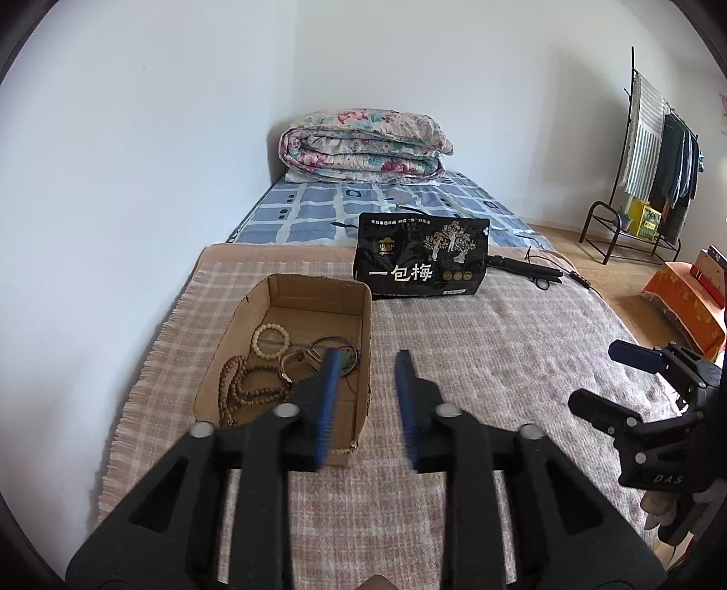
Q: Give me the depth of the surface at [483, 377]. [centimeters] A rough figure will do. Say it as you would aloud.
A: Thirty-six centimetres
Q: Next: the surface at [277, 89] or the black snack bag seen at [420, 257], which is closer to the camera?
A: The black snack bag seen at [420, 257]
Q: The surface at [345, 264]: less than 30 centimetres from camera? (Y/N)
A: N
Q: which of the surface at [440, 431] and the folded floral quilt seen at [364, 148] does the camera see from farther away
A: The folded floral quilt seen at [364, 148]
Q: Between the surface at [238, 129] and the surface at [433, 256], what's closest to the camera?
A: The surface at [433, 256]
